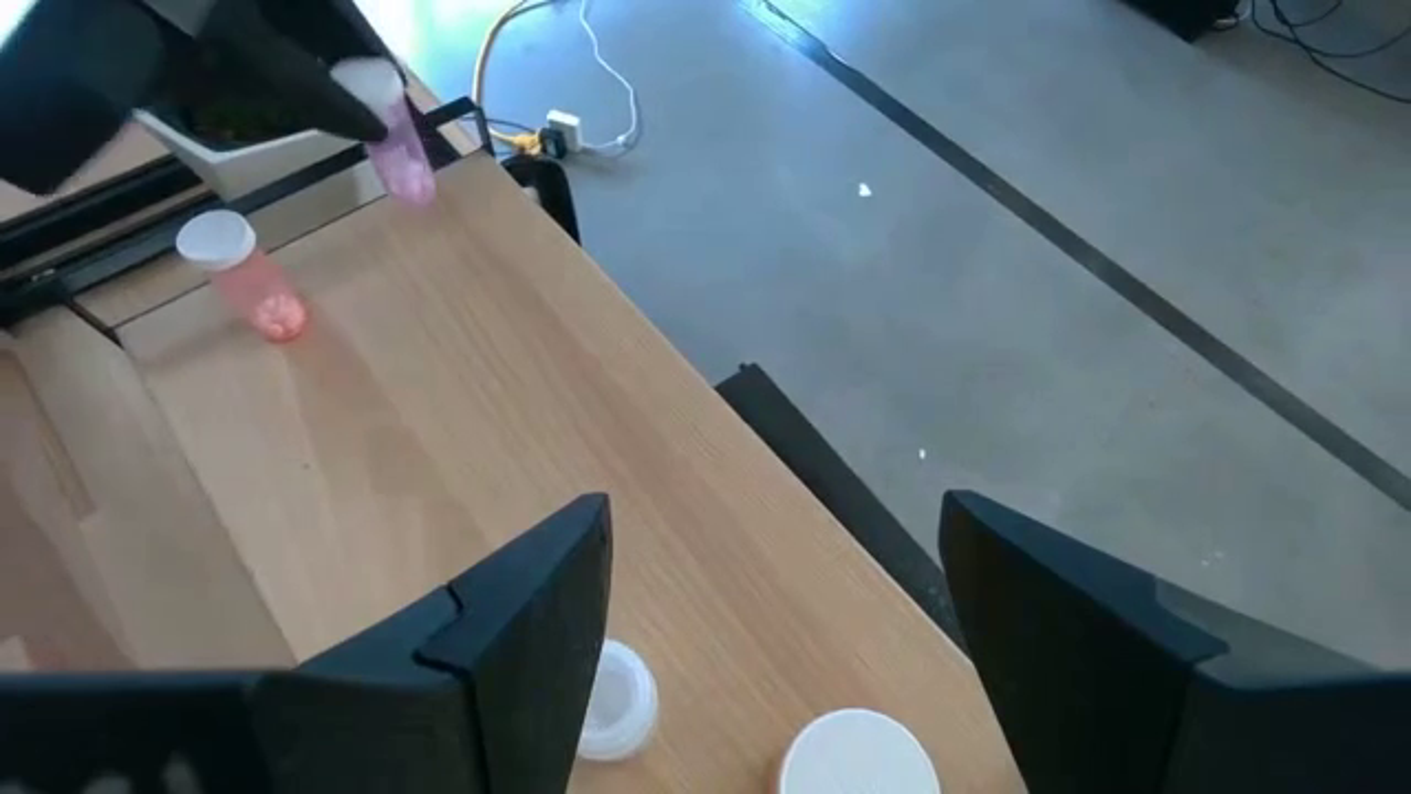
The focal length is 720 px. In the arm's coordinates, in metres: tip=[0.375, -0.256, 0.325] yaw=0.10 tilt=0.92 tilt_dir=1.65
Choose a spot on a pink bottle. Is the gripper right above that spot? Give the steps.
Pink bottle: pixel (400, 137)
Going straight down, the gripper lands at: (729, 707)
Gap right in the image ~ -0.154 m
Gap up in the image ~ 0.228 m
Image right, in the arm's axes = (cos(yaw), sin(yaw)) = (cos(0.10), sin(0.10)) = (0.995, 0.100)
Image up, in the arm's axes = (-sin(yaw), cos(yaw)) = (-0.100, 0.995)
Move = gap right * image right + gap up * image up = -0.154 * (0.995, 0.100) + 0.228 * (-0.100, 0.995) = (-0.176, 0.211) m
Target = tip + move = (0.375, -0.256) + (-0.176, 0.211) = (0.199, -0.045) m
Length of the move = sqrt((-0.176)**2 + 0.211**2) = 0.275 m
Lined up (within 0.02 m)? 0.275 >= 0.02, so no
